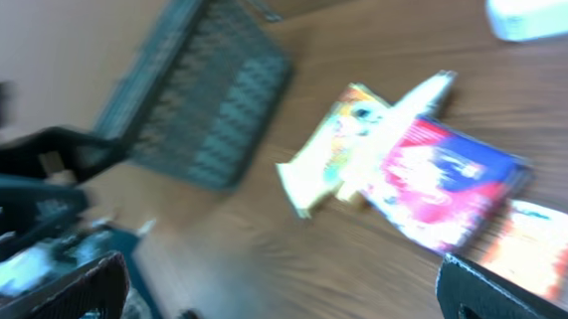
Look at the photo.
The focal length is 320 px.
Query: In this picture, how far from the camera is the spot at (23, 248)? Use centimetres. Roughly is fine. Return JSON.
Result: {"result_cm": 23}
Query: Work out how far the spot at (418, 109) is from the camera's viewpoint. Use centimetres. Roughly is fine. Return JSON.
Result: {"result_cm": 41}
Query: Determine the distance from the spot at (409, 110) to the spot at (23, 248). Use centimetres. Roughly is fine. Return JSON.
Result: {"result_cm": 41}
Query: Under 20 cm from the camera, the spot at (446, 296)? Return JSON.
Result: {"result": true}
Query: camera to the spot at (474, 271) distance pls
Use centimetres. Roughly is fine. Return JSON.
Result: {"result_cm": 8}
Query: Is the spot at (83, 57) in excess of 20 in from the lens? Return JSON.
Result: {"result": true}
